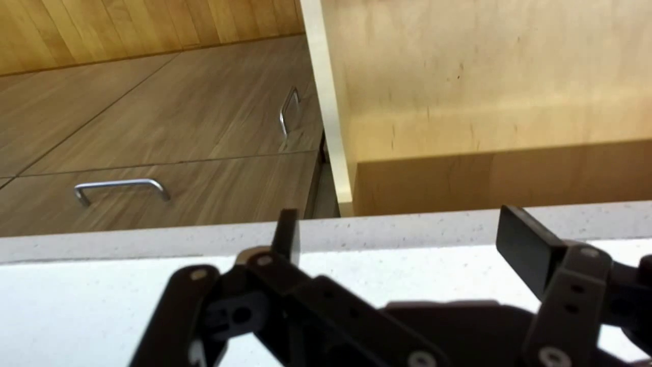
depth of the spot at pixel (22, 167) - 53.9 cm
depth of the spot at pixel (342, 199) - 31.1 cm
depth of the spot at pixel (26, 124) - 69.8 cm
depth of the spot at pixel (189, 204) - 40.7 cm
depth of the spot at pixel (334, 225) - 29.4 cm
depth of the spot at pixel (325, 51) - 25.6 cm
